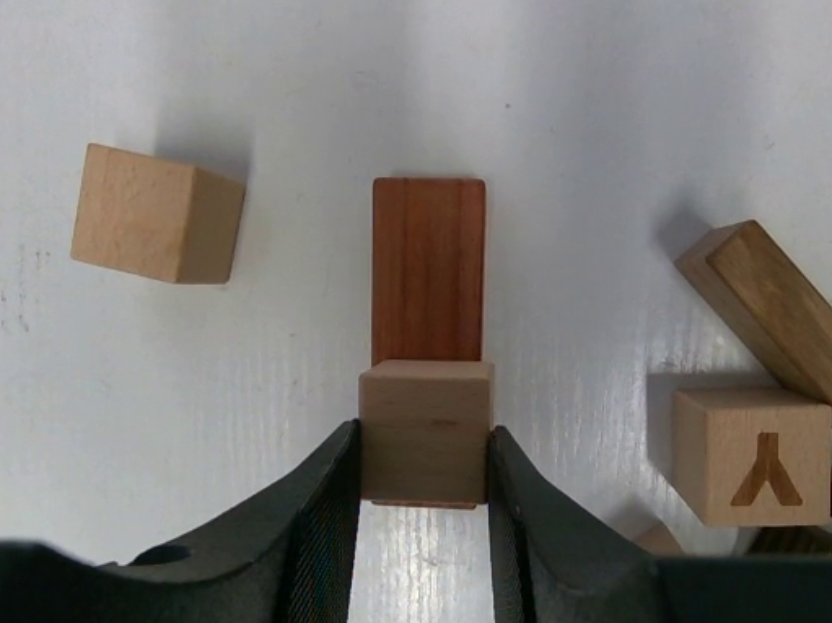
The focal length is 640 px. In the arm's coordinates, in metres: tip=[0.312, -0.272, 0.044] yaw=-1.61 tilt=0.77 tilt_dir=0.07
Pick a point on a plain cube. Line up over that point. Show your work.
Plain cube: pixel (425, 410)
Spot straight below the gripper: (424, 437)
Gap right in the picture ~ 0.001 m
Gap up in the picture ~ 0.007 m
Picture right, in the arm's axes = (cos(yaw), sin(yaw)) = (cos(-1.61), sin(-1.61)) = (-0.039, -0.999)
Picture up, in the arm's axes = (-sin(yaw), cos(yaw)) = (0.999, -0.039)
Move = gap right * picture right + gap up * picture up = 0.001 * (-0.039, -0.999) + 0.007 * (0.999, -0.039) = (0.007, -0.001) m
Goal = tip + move = (0.312, -0.272) + (0.007, -0.001) = (0.319, -0.273) m
Length of the move = sqrt(0.007**2 + (-0.001)**2) = 0.007 m
Lined up before the move (within 0.02 m)? 0.007 < 0.02, so yes
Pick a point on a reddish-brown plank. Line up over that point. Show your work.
Reddish-brown plank: pixel (429, 220)
Spot straight below the gripper: (424, 437)
Gap right in the picture ~ -0.003 m
Gap up in the picture ~ 0.052 m
Picture right, in the arm's axes = (cos(yaw), sin(yaw)) = (cos(-1.61), sin(-1.61)) = (-0.039, -0.999)
Picture up, in the arm's axes = (-sin(yaw), cos(yaw)) = (0.999, -0.039)
Move = gap right * picture right + gap up * picture up = -0.003 * (-0.039, -0.999) + 0.052 * (0.999, -0.039) = (0.052, 0.001) m
Goal = tip + move = (0.312, -0.272) + (0.052, 0.001) = (0.364, -0.271) m
Length of the move = sqrt(0.052**2 + 0.001**2) = 0.052 m
Lined up before the move (within 0.02 m)? 0.052 >= 0.02, so no
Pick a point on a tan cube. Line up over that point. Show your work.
Tan cube: pixel (157, 218)
Spot straight below the gripper: (424, 437)
Gap right in the picture ~ -0.069 m
Gap up in the picture ~ 0.051 m
Picture right, in the arm's axes = (cos(yaw), sin(yaw)) = (cos(-1.61), sin(-1.61)) = (-0.039, -0.999)
Picture up, in the arm's axes = (-sin(yaw), cos(yaw)) = (0.999, -0.039)
Move = gap right * picture right + gap up * picture up = -0.069 * (-0.039, -0.999) + 0.051 * (0.999, -0.039) = (0.054, 0.067) m
Goal = tip + move = (0.312, -0.272) + (0.054, 0.067) = (0.366, -0.205) m
Length of the move = sqrt(0.054**2 + 0.067**2) = 0.086 m
Lined up before the move (within 0.02 m)? 0.086 >= 0.02, so no
